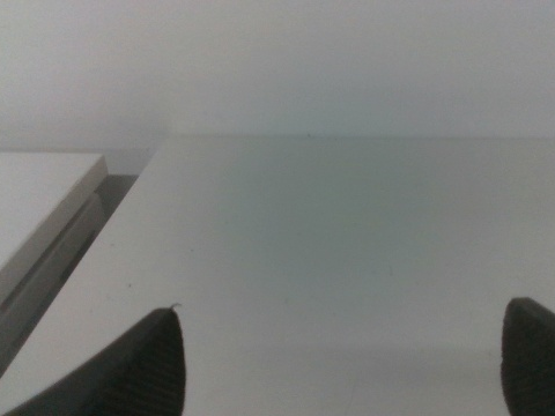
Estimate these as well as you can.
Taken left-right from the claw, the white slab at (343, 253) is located 1.2 cm right.
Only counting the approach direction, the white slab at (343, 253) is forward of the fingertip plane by 28.6 cm.
